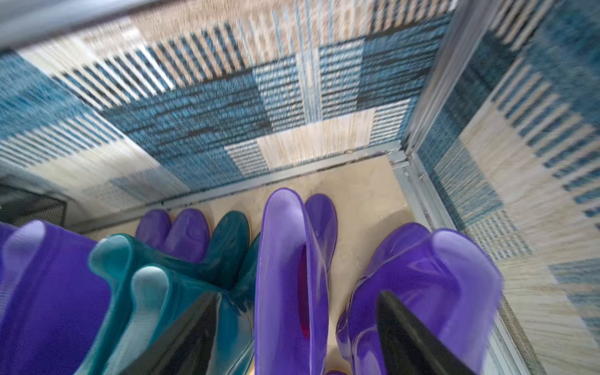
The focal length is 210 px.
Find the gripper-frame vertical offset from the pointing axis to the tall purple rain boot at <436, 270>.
4.2 centimetres down
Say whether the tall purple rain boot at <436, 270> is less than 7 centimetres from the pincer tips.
no
